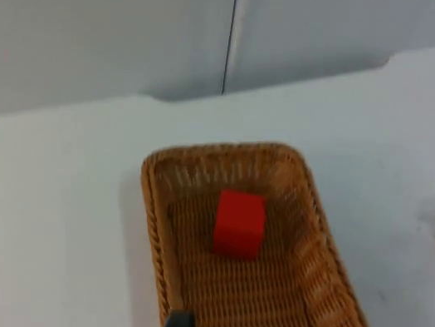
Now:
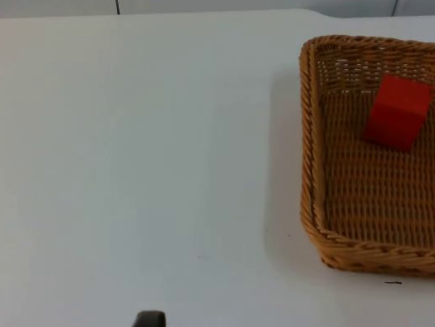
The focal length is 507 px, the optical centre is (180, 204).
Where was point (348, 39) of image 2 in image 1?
[184, 151]
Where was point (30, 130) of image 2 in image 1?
out of view
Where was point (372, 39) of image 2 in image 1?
[206, 147]
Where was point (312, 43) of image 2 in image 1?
[150, 162]
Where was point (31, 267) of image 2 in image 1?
out of view
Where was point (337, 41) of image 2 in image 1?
[174, 154]
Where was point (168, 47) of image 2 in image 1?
[4, 159]
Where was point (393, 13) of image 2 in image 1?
[224, 89]
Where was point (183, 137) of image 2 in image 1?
[34, 275]
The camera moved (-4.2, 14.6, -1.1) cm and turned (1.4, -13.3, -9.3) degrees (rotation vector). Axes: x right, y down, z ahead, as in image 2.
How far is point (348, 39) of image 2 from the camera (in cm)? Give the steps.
In image 1: (184, 151)
Lens distortion: small
Without the rotation = (184, 151) rotated by (-1.4, 13.3, 9.3) degrees = (311, 173)
Disparity in y = 173 - 39 = 134 px
Pixels from centre = 173 - 204 = -31 px
Depth = (focal length * move down - pixels from centre * move ahead) / disparity = (507 * 14.6 - (-31) * (-1.1)) / 134 = (7402.2 - 34.1) / 134 = 7368.1 / 134 = 55.0 cm
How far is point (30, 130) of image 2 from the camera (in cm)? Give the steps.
In image 1: out of view, so can't triangulate
Depth by eye ~ 57.9 cm
